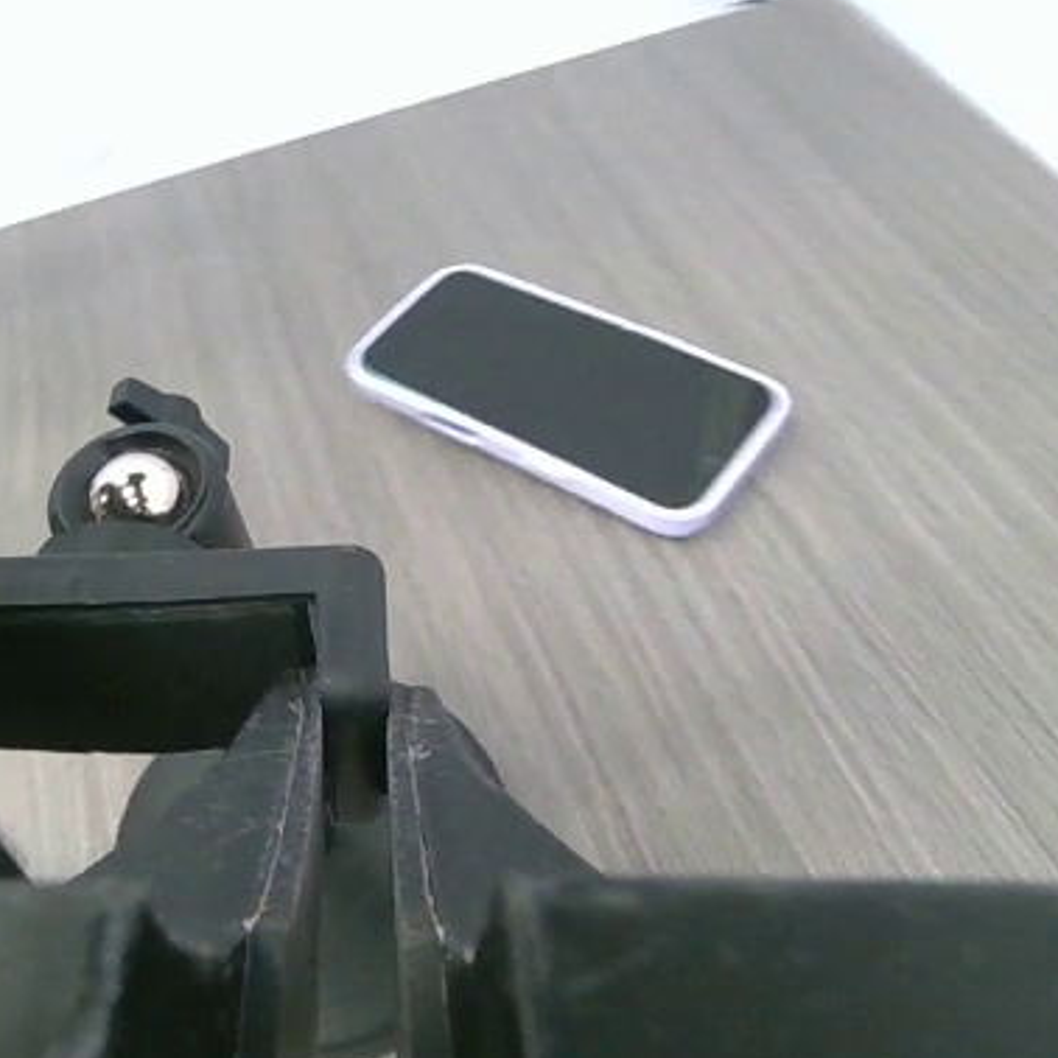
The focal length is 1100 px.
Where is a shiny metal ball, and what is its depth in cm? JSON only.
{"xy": [132, 485], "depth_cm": 17.0}
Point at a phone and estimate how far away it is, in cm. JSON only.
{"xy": [572, 393], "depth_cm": 39.3}
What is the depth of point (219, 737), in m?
0.160
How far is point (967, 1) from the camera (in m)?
0.529
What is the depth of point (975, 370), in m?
0.387
